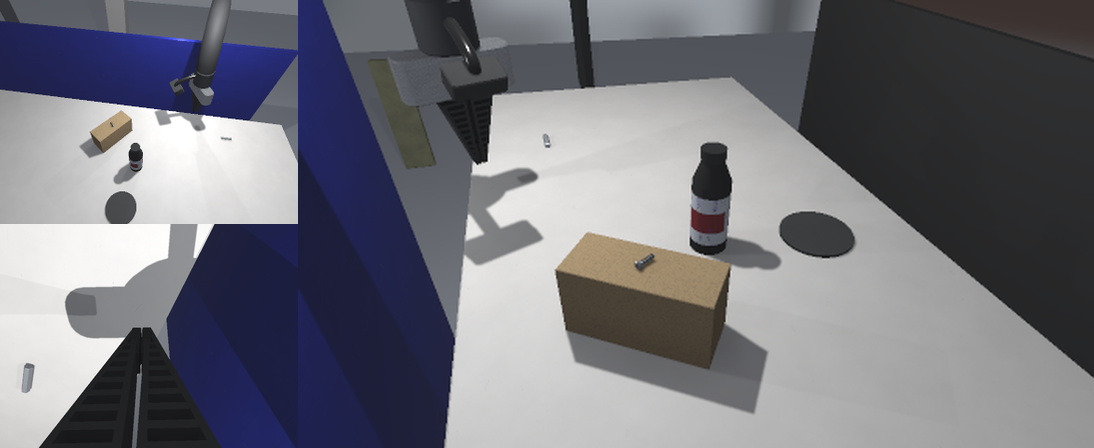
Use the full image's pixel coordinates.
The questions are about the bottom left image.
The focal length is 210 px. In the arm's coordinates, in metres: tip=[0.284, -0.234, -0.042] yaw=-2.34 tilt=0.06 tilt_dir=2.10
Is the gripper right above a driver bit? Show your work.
Driver bit: pixel (27, 378)
Going straight down, the gripper lands at: (145, 308)
Error right in the picture ≈ -0.137 m
Error up in the picture ≈ -0.083 m
Picture right, in the arm's axes = (cos(yaw), sin(yaw)) = (cos(-2.34), sin(-2.34)) = (-0.696, -0.718)
Picture up, in the arm's axes = (-sin(yaw), cos(yaw)) = (0.718, -0.696)
Move = error right · picture right + error up · picture up = -0.137 · (-0.696, -0.718) + (-0.083) · (0.718, -0.696) = (0.036, 0.156) m
Goal = tip + move = (0.284, -0.234) + (0.036, 0.156) = (0.320, -0.078) m
Distance to move = √(0.036² + 0.156²) = 0.160 m
Lined up (within 0.02 m)? 0.160 ≥ 0.02, so no
